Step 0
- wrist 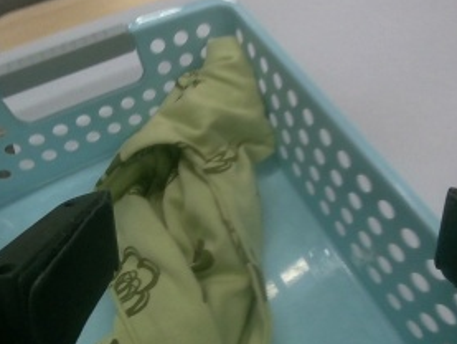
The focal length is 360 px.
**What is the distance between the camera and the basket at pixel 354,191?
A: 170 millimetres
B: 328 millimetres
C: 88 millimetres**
A: 170 millimetres

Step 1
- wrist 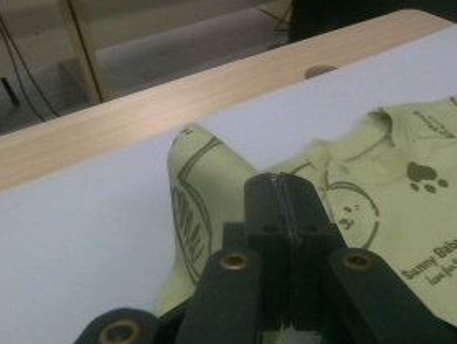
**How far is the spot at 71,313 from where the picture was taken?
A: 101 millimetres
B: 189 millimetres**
B: 189 millimetres

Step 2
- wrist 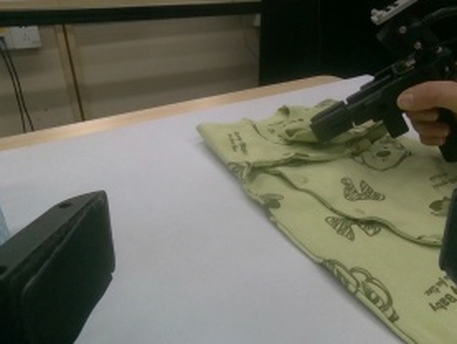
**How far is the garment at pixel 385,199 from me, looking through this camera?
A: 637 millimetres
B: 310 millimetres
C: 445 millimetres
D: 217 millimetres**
B: 310 millimetres

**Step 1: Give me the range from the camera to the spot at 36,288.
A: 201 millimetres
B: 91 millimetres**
A: 201 millimetres

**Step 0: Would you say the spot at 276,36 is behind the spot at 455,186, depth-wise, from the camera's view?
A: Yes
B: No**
A: Yes

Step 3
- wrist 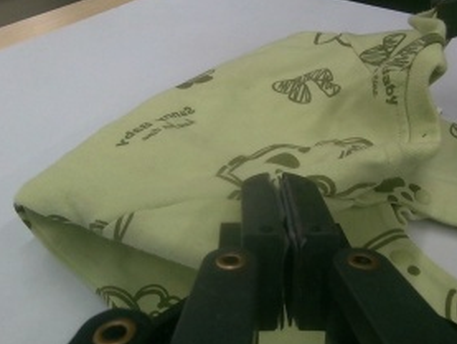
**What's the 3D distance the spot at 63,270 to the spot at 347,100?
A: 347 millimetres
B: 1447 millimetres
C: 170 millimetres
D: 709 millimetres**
C: 170 millimetres

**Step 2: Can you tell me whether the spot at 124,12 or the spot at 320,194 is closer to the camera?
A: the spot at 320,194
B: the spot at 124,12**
A: the spot at 320,194

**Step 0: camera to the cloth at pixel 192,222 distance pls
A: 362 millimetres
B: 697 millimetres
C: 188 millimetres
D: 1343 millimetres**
C: 188 millimetres

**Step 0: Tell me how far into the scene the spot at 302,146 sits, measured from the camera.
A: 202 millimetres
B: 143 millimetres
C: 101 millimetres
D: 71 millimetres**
A: 202 millimetres

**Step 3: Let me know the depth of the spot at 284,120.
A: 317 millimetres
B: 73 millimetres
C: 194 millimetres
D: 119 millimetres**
C: 194 millimetres

